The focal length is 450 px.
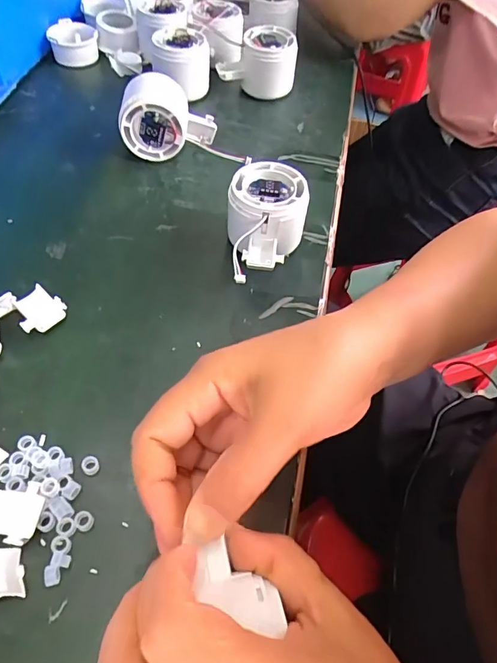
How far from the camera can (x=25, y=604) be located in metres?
0.207

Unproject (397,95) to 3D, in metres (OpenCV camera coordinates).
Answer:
(0.698, -1.107, 2.094)

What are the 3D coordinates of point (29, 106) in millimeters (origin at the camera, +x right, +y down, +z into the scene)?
(-220, -226, 448)

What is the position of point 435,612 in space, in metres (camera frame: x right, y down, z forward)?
(0.153, 0.230, 0.366)

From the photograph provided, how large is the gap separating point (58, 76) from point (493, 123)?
57.4 cm

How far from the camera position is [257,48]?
1.458 feet

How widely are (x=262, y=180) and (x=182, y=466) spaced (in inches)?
8.18

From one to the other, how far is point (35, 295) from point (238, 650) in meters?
0.245

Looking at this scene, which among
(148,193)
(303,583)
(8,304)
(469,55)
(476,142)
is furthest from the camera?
(476,142)

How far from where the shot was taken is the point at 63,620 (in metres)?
0.207

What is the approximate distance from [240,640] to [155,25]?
1.784ft

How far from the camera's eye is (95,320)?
306 millimetres

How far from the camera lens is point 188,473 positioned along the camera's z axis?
221mm

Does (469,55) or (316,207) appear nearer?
(316,207)

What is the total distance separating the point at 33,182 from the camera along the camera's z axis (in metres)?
0.387

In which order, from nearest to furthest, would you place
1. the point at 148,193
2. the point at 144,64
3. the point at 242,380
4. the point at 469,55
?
the point at 242,380 → the point at 148,193 → the point at 144,64 → the point at 469,55

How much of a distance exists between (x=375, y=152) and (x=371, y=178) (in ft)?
0.141

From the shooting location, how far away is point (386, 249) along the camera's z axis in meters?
0.799

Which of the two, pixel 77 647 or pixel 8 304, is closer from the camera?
pixel 77 647

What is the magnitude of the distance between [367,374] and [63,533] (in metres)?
0.172

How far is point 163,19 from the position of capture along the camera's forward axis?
468mm

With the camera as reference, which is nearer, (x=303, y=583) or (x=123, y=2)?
(x=303, y=583)

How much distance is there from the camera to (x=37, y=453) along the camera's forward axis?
24.6 cm
